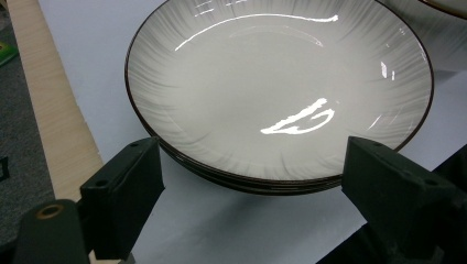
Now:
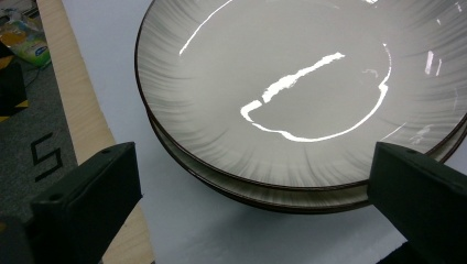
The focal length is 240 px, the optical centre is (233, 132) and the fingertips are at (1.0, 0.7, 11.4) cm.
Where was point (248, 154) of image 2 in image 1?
[228, 154]
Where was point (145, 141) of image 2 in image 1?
[126, 137]
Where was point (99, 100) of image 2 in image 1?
[75, 95]
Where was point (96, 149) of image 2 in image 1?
[69, 144]
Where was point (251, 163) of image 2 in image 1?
[231, 161]
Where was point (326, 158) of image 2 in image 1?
[299, 160]
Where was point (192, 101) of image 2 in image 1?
[177, 106]
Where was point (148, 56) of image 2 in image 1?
[138, 61]
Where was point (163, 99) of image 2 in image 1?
[150, 101]
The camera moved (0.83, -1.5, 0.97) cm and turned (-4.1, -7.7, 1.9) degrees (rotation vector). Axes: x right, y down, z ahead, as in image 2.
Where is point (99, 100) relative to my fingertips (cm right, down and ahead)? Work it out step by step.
Same point in image 1: (75, 95)
Lens distortion: small
Corrected for the turn = (75, 95) rotated by (4.1, 7.7, -1.9) degrees = (115, 85)
Parallax in x = 115 − 99 = 16 px
Pixels from centre = 115 − 233 = -118 px
Depth = (focal length × move right − pixels from centre × move ahead) ÷ parallax = (240 × 0.83 − (-118) × 0.97) ÷ 16 = (199.2 − (-114.46)) ÷ 16 = 313.66 ÷ 16 = 19.6 cm
Right of the camera = (x − centre x) × depth ÷ focal length = (99 − 233) × 19.6 ÷ 240 = -10.9 cm
Down from the camera = (y − centre y) × depth ÷ focal length = (100 − 132) × 19.6 ÷ 240 = -2.6 cm
From the fingertips = (right, down, depth) − fingertips = (-10.9, -2.6, 19.6) − (1.0, 0.7, 11.4) = (-11.9, -3.3, 8.2) cm
Would closing now pinch that exact spot? no
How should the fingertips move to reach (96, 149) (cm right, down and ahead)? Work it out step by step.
Same point in image 1: (69, 144)
Lens distortion: small
Corrected for the turn = (69, 144) rotated by (4.1, 7.7, -1.9) degrees = (113, 131)
Parallax in y = 131 − 149 = -18 px
Pixels from centre = 131 − 132 = -1 px
Depth = (focal length × move down − pixels from centre × move ahead) ÷ parallax = (240 × (-1.5) − (-1) × 0.97) ÷ (-18) = (-360 − (-0.97)) ÷ (-18) = -359.03 ÷ (-18) = 19.9 cm
Right of the camera = (x − centre x) × depth ÷ focal length = (96 − 233) × 19.9 ÷ 240 = -11.4 cm
Down from the camera = (y − centre y) × depth ÷ focal length = (149 − 132) × 19.9 ÷ 240 = 1.4 cm
From the fingertips = (right, down, depth) − fingertips = (-11.4, 1.4, 19.9) − (1.0, 0.7, 11.4) = (-12.4, 0.7, 8.5) cm
Would closing now pinch that exact spot? no
